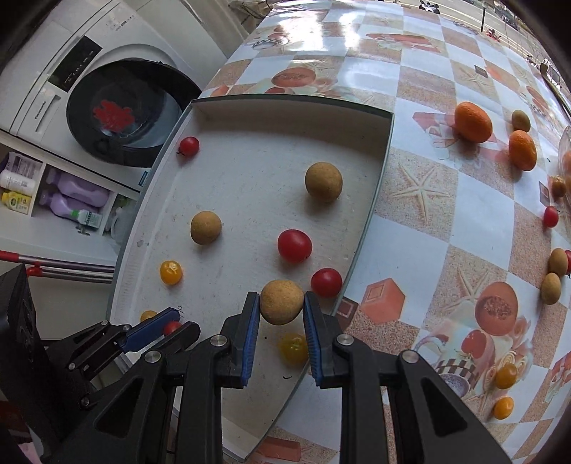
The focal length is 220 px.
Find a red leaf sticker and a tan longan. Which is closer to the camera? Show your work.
Red leaf sticker: pixel (112, 113), depth ≈ 38.4 cm
Tan longan: pixel (281, 302), depth ≈ 11.2 cm
Depths: 11.2 < 38.4
Closer: tan longan
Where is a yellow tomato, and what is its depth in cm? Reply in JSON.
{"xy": [293, 348], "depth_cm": 13.0}
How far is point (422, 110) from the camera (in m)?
0.143
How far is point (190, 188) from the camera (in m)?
0.207
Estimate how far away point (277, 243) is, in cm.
14.9
